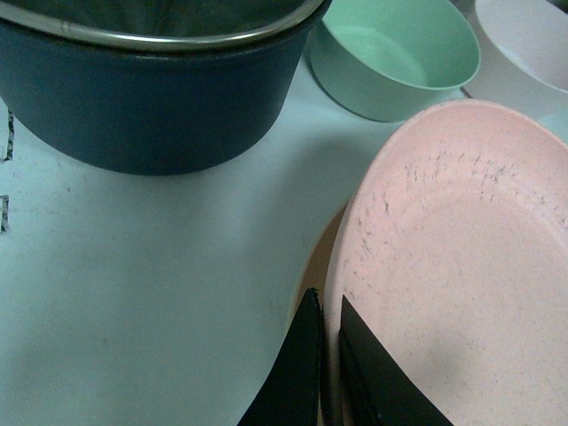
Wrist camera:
1. Say how much deeper pixel <451, 19> sits than pixel <474, 138>. Tell me briefly.
Relative to the camera, pixel <451, 19> is deeper than pixel <474, 138> by 93 mm.
2. Pixel <283, 27> — depth? Tell me briefly.
Seen from the camera, pixel <283, 27> lies at a depth of 130 mm.
3. What depth does the camera see pixel <237, 148> at? Tell me briefly.
Seen from the camera, pixel <237, 148> lies at a depth of 196 mm.
4. which is nearer, pixel <75, 160> or pixel <148, 324>
Tell me briefly.
From the camera's viewpoint, the closer of pixel <75, 160> and pixel <148, 324> is pixel <148, 324>.
5. What's the camera's distance to pixel <460, 19>? Tell me briefly.
Pixel <460, 19> is at a depth of 252 mm.
